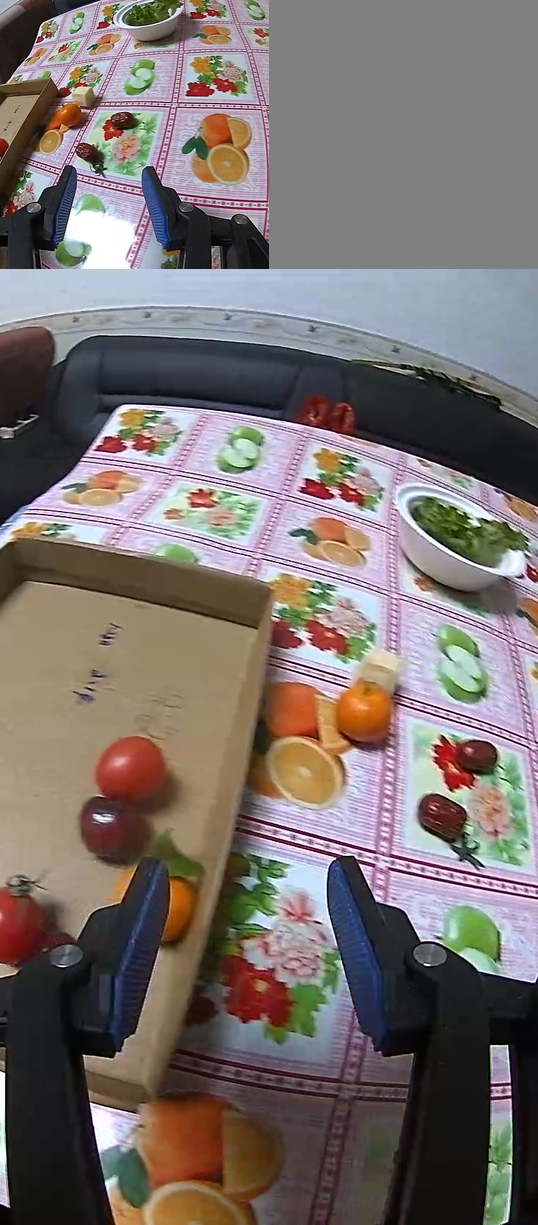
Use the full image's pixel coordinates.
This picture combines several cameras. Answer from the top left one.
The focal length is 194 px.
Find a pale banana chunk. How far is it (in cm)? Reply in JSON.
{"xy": [83, 96], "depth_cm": 29.4}
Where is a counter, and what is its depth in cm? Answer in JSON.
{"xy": [258, 93], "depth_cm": 20.0}
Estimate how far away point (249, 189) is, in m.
0.142
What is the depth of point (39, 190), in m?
0.241
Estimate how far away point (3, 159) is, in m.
0.255
